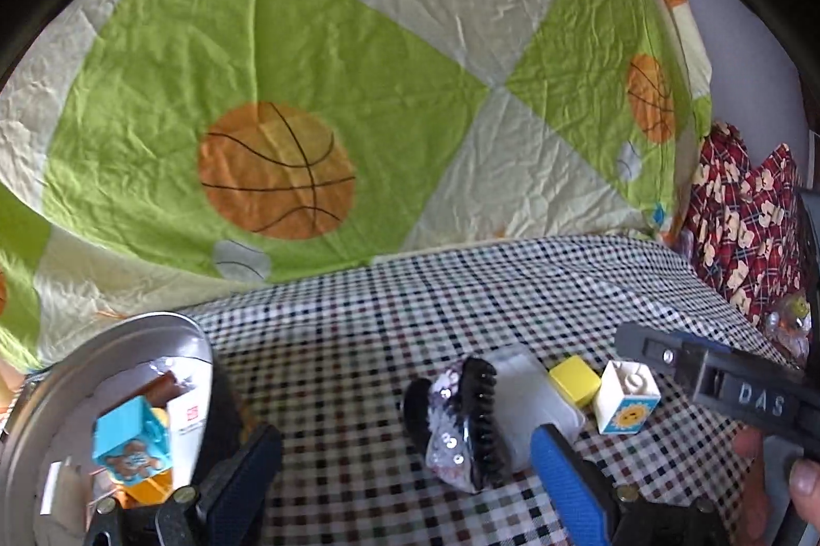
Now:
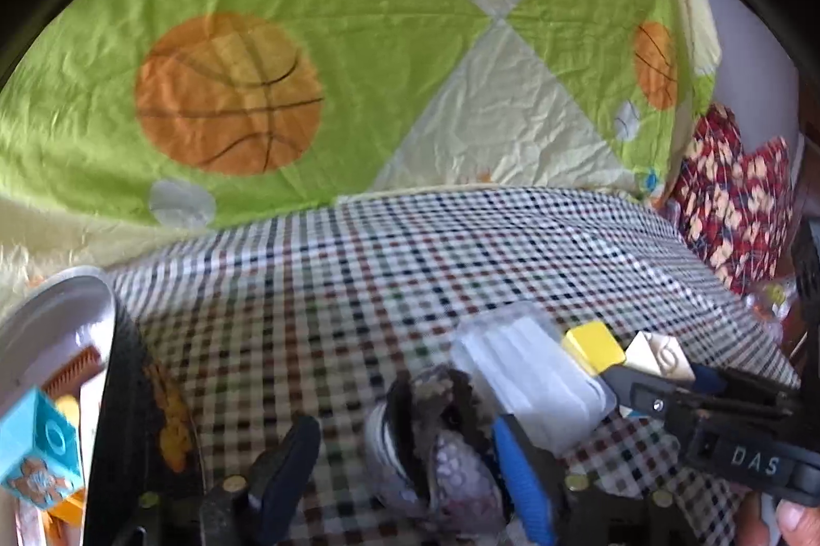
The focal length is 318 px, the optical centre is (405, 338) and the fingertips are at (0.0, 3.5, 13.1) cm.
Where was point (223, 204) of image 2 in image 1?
[277, 263]
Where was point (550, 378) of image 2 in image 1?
[535, 405]
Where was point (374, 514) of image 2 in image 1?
[391, 497]
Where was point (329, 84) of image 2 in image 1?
[359, 164]
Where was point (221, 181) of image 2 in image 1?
[275, 244]
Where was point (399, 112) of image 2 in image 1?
[420, 184]
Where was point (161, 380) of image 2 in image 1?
[236, 400]
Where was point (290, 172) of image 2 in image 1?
[333, 237]
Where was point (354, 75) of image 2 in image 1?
[380, 153]
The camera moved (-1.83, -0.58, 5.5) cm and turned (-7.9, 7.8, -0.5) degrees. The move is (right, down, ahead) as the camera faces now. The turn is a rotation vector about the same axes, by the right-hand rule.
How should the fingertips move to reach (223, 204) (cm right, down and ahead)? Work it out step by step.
In image 1: (277, 263)
Lens distortion: too large to triangulate
Estimated depth ≈ 24.5 cm
Right of the camera ≈ -17.2 cm
Down from the camera ≈ -12.7 cm
From the fingertips = (right, down, depth) - fingertips = (-17.2, -12.7, 24.5) - (0.0, 3.5, 13.1) = (-17.2, -16.2, 11.4) cm
Between the fingers? no
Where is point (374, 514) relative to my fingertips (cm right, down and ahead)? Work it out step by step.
In image 1: (391, 497)
Lens distortion: large, but it has little effect on this depth
Without the rotation = (391, 497) rotated by (7.9, -7.8, 0.5) degrees = (348, 447)
Disparity in y = 447 - 514 = -67 px
Pixels from centre = 447 - 338 = 109 px
Depth = (focal length · move down - pixels from centre · move ahead) / disparity = (318 · (-0.58) - 109 · 5.5) / (-67) = (-184.44 - 599.5) / (-67) = -783.94 / (-67) = 11.7 cm
Right of the camera ≈ -1.3 cm
Down from the camera ≈ 7.3 cm
From the fingertips = (right, down, depth) - fingertips = (-1.3, 7.3, 11.7) - (0.0, 3.5, 13.1) = (-1.3, 3.8, -1.4) cm
Between the fingers? no
